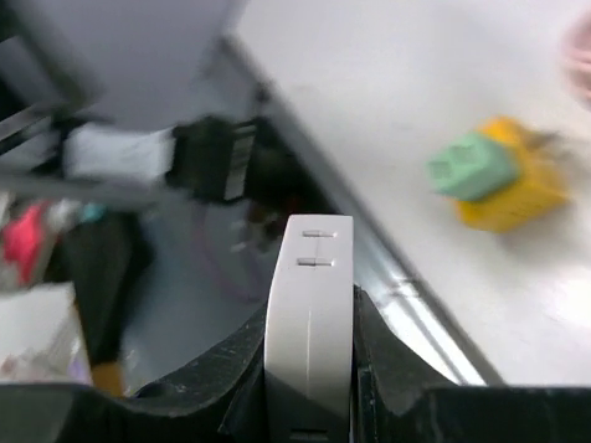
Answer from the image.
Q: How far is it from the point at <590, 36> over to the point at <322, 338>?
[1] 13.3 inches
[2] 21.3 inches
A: 1
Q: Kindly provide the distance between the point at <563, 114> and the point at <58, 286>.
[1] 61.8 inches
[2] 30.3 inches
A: 1
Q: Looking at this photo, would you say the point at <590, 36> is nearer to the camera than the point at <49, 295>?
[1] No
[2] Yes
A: 2
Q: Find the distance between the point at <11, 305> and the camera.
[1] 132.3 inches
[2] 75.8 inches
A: 2
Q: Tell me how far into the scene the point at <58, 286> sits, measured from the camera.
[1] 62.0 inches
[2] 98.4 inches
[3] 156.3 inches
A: 1
